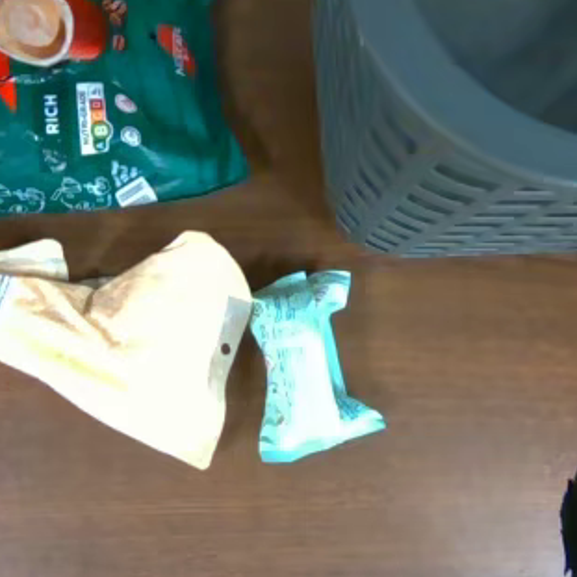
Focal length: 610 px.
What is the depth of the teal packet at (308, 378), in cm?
39.4
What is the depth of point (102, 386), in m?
0.386
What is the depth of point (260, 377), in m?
0.418
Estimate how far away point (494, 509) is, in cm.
41.6
